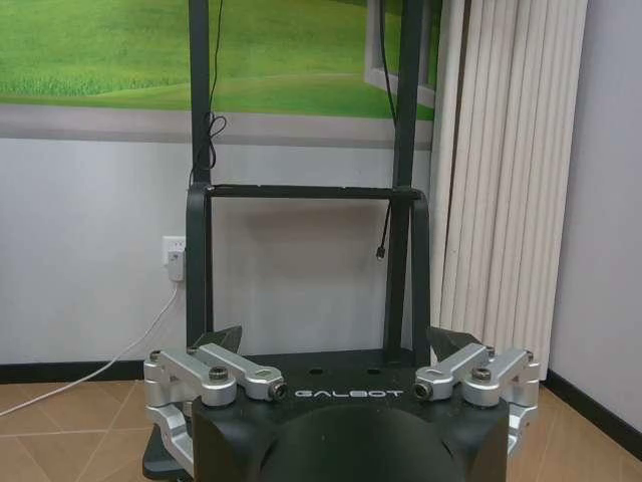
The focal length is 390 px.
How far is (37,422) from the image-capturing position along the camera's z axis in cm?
96.5

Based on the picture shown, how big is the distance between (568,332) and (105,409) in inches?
50.86

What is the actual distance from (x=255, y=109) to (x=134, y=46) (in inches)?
13.39

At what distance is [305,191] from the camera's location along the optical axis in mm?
828

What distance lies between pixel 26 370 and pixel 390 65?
1345 mm

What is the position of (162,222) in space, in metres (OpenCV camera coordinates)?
(-0.429, -0.062, 1.099)

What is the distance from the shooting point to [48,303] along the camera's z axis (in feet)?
3.62

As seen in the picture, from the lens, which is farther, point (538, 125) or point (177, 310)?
point (177, 310)

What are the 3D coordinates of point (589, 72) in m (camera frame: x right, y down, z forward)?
(0.724, -0.453, 1.024)

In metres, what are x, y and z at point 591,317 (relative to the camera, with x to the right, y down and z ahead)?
(0.739, 0.196, 1.039)

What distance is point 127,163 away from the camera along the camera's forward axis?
1058mm

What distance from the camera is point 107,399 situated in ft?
3.50

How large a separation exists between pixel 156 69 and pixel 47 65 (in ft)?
0.88

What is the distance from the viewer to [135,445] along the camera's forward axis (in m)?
0.90

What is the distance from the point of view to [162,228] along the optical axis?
1102 millimetres

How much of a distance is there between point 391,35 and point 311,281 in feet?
2.39

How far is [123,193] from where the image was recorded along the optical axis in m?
1.07

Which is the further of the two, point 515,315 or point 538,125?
point 515,315

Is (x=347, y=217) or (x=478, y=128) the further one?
(x=347, y=217)

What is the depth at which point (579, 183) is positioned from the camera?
1.07 m

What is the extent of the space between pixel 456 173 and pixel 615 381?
2.141 feet
